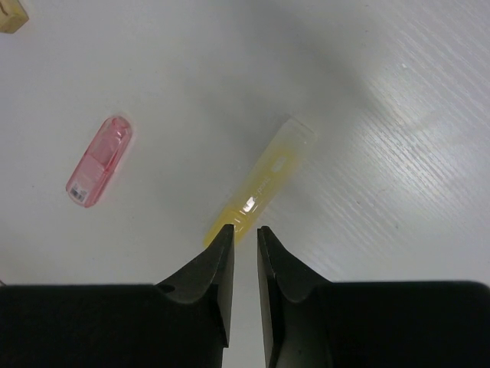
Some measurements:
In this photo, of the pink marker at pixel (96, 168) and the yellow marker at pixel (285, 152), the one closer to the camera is the yellow marker.
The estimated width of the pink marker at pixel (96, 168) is 26 mm.
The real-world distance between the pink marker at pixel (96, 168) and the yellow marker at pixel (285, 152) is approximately 149 mm.
